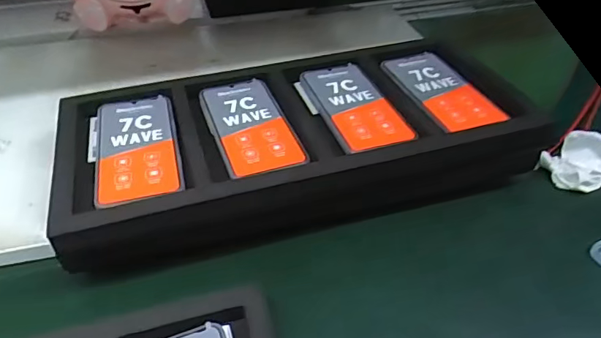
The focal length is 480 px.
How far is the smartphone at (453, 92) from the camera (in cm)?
55.0
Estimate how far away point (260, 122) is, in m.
0.506
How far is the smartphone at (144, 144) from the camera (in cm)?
48.4
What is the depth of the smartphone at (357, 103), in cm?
53.3
